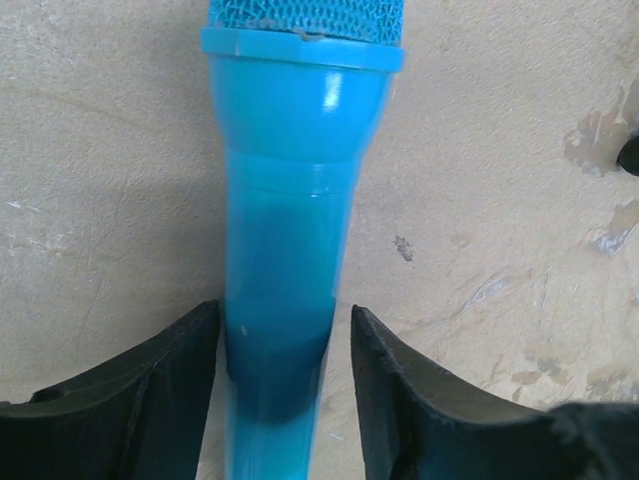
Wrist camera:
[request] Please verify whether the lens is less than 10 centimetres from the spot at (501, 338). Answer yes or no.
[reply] no
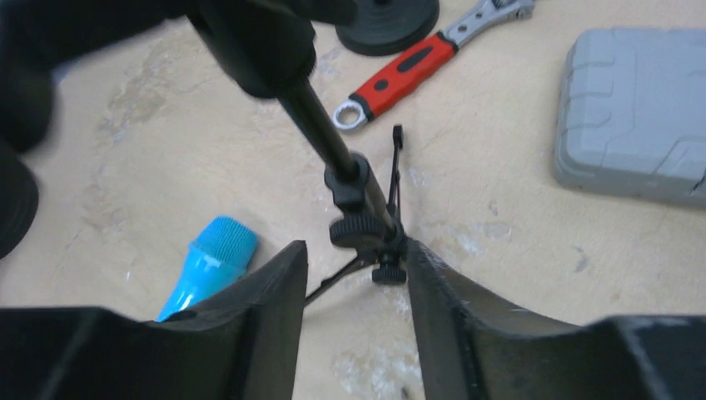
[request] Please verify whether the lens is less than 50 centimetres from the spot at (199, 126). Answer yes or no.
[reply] yes
